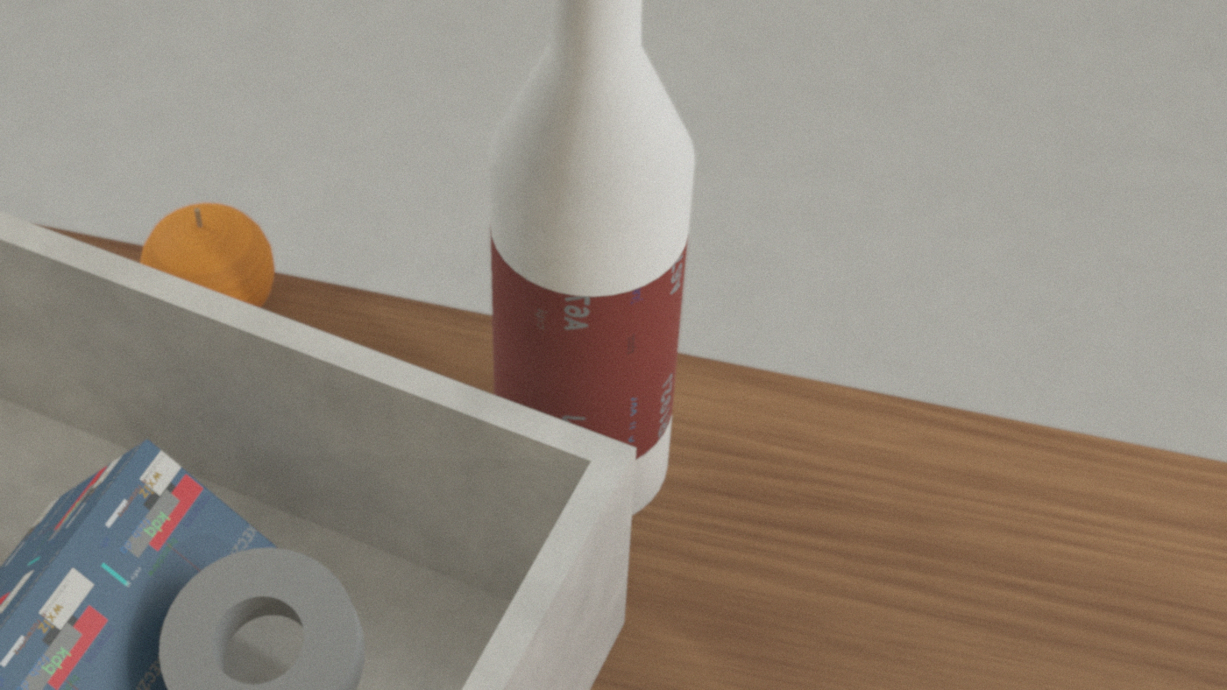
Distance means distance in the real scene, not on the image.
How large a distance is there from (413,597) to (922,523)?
0.222 meters

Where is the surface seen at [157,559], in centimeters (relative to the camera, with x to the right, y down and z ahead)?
(-16.4, 7.7, 69.1)

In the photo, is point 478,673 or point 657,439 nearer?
point 478,673

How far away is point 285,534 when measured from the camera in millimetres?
815

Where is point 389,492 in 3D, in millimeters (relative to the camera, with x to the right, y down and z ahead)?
(-90, 60, 775)

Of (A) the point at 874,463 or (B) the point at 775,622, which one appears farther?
(A) the point at 874,463

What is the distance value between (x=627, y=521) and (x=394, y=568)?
0.405ft

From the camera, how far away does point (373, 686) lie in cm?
76.9

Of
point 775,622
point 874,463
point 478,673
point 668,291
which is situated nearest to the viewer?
point 478,673

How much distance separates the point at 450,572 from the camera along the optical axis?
0.800 metres

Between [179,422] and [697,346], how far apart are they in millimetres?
1343

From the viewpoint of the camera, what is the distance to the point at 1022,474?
33.53 inches

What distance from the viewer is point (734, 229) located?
2236mm

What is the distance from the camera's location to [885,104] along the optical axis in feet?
7.818

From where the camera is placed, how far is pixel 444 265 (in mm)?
2184

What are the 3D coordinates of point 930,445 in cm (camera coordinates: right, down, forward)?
(14.2, 4.5, 86.0)

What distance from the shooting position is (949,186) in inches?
90.31

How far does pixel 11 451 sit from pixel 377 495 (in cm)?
17.7

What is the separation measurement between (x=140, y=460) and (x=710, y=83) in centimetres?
176.2

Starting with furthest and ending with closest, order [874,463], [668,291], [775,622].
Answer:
1. [874,463]
2. [775,622]
3. [668,291]

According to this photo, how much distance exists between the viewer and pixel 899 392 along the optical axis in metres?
2.086

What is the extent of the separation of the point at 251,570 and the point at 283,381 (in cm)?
9.6

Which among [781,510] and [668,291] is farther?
[781,510]
